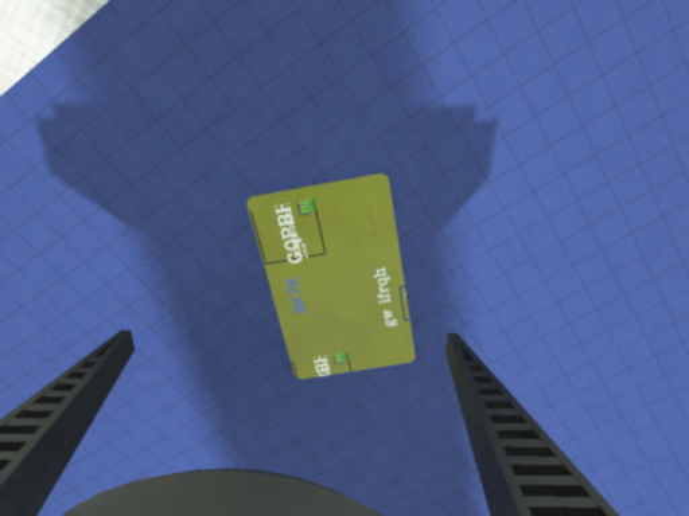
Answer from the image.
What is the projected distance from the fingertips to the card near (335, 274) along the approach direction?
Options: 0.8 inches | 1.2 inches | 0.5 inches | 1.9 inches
1.9 inches
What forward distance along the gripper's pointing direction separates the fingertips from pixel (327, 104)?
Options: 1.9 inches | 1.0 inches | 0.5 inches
1.9 inches
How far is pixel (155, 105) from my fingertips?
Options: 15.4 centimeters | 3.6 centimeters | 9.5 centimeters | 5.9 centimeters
9.5 centimeters
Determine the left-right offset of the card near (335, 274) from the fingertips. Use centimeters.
1.3 centimeters right
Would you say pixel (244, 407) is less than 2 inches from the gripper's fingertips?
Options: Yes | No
No
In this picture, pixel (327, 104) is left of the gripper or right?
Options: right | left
right
